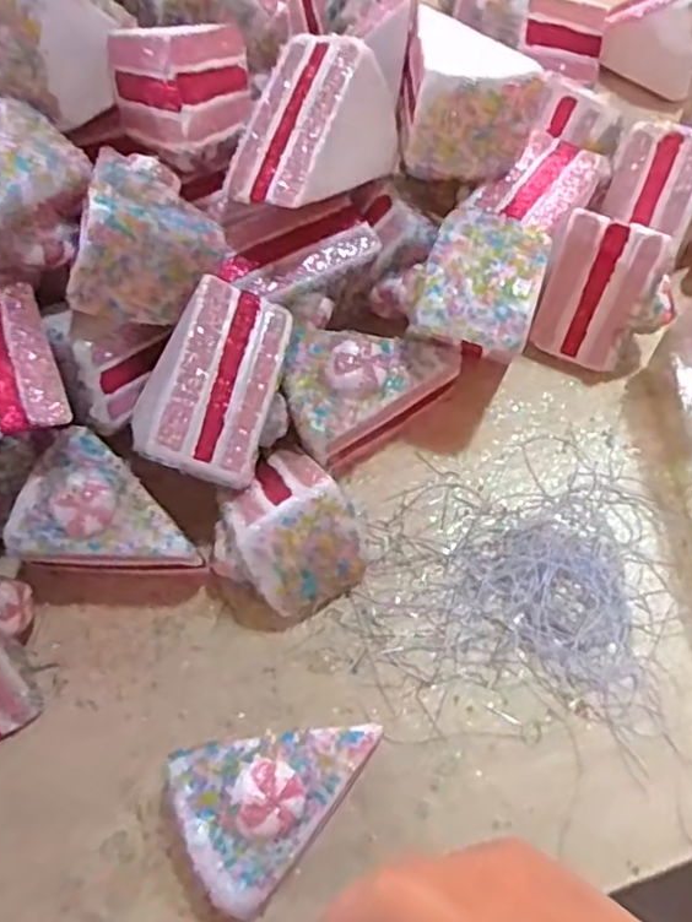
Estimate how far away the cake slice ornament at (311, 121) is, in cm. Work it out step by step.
Edge pixels: (231, 158), (399, 158)
True size: about 8.0 cm
Size in the image = 399 - 231 = 168 px
Focal length: about 730 px
Distance from the camera = focal length * true size / size in the image = 730 * 8.0 / 168 = 34.8 cm
